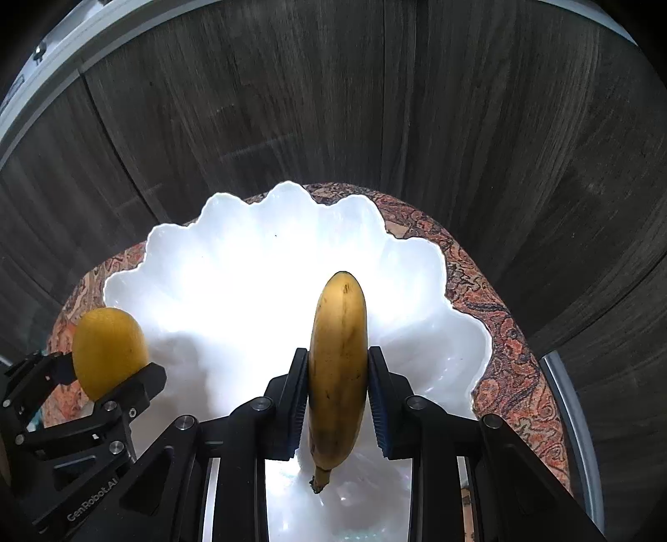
distance from the bowl at <234, 250> to the yellow banana at <339, 367>? 156 mm
distance from the spot at pixel <427, 176> to the spot at pixel <342, 442>? 390 mm
distance from the spot at pixel <259, 431> to the spot at pixel <493, 397>? 173 mm
distance from the spot at pixel <236, 158> to the spot at pixel <166, 208>? 145 mm
Work out how far the yellow banana at <339, 367> is from the camera's viewpoint. 95 mm
What's the z-distance of the bowl at <234, 250> from the camera? 207 mm
What depth does the camera see the spot at pixel <259, 431> at? 65 mm
I want the one farther from the camera, the spot at pixel <522, 281> or the spot at pixel <166, 208>. the spot at pixel <166, 208>
